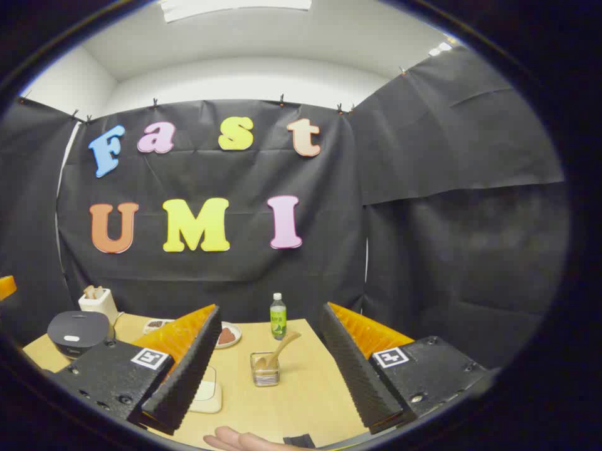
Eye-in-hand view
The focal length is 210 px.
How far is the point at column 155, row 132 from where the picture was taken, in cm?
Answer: roughly 77.6 centimeters
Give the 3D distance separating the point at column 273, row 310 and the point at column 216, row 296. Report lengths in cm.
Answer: roughly 39.9 centimeters
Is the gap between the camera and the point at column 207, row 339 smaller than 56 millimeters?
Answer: nope
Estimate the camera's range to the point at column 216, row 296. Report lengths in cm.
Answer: roughly 89.6 centimeters
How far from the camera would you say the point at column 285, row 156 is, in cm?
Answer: roughly 102.1 centimeters
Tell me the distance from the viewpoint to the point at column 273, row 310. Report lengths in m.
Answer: roughly 0.674 meters
